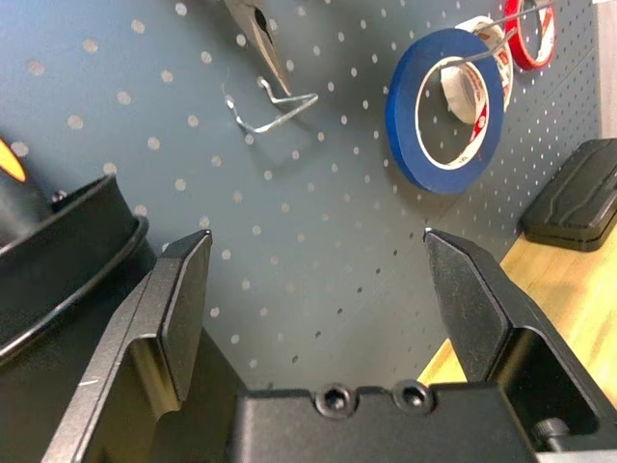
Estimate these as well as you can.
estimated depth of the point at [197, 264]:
0.111 metres
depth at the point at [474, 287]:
0.097 metres
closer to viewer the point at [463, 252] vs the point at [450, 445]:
the point at [450, 445]
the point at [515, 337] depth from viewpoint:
0.082 metres
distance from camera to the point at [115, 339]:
0.077 metres
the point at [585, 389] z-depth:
0.069 metres
